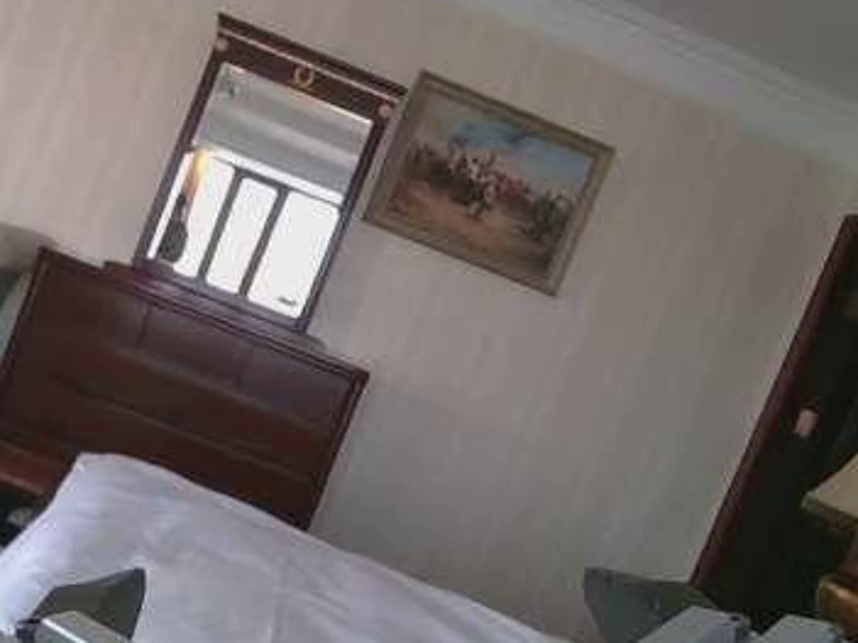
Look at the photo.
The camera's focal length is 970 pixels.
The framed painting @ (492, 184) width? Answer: 0.80 m.
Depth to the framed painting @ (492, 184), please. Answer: 3.69 m.
